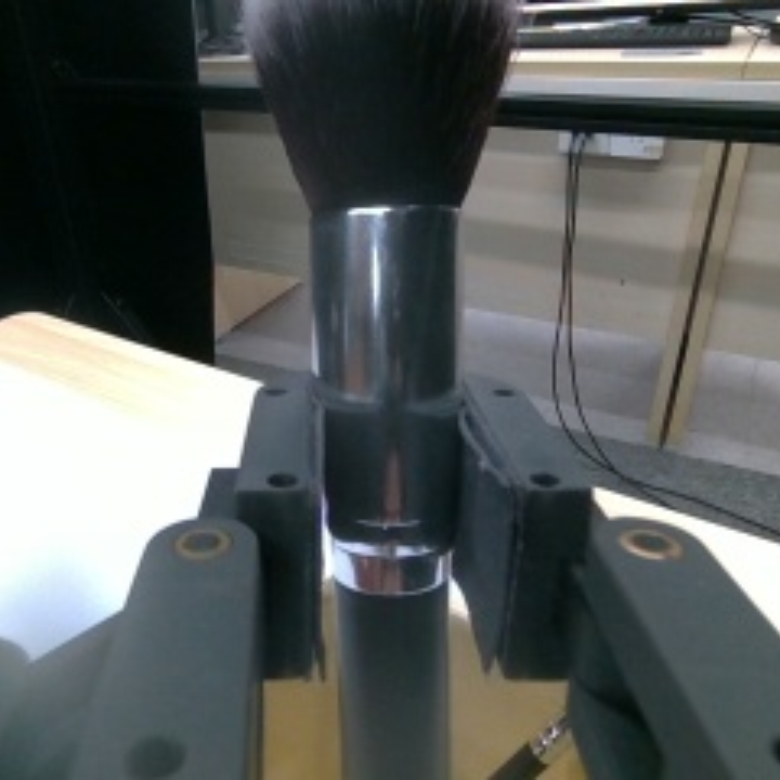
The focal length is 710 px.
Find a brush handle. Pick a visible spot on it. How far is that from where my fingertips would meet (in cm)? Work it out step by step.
Where the fingertips would meet: at (376, 430), depth ≈ 11.2 cm
Brush handle: at (391, 625), depth ≈ 10.0 cm
Forward = object depth − fingertip depth = 10.0 − 11.2 = -1.2 cm
Right of the fingertips ≈ 0.1 cm
Down from the fingertips ≈ 2.7 cm
Total distance = √(forward² + right² + down²) = √((-1.2)² + 0.1² + 2.7²) = 3.0 cm
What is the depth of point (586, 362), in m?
1.445
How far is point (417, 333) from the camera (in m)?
0.092
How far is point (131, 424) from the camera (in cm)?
43.5
